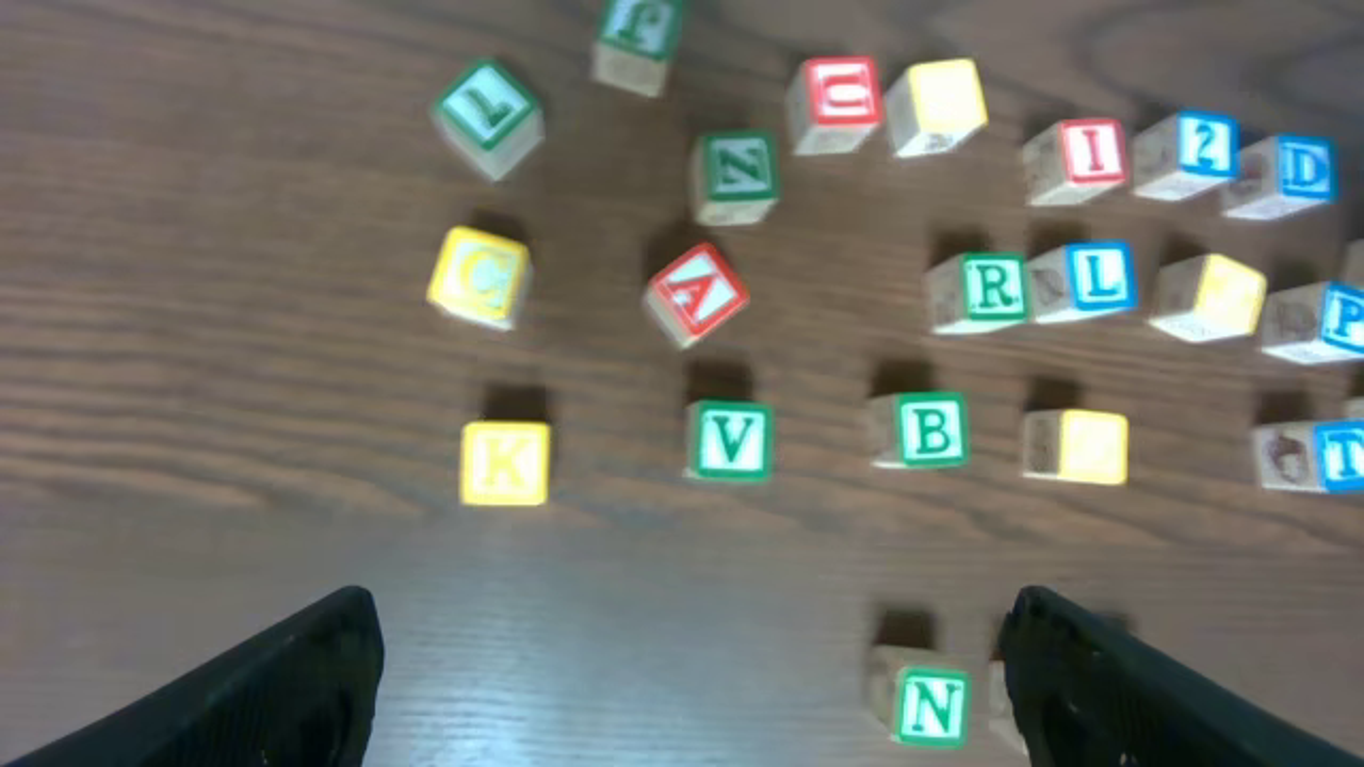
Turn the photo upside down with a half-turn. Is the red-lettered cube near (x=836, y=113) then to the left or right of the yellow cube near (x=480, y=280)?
Left.
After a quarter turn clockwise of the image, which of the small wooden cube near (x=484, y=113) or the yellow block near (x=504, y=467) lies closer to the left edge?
The yellow block.
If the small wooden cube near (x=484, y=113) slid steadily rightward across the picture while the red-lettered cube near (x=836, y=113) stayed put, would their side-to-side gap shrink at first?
Yes.
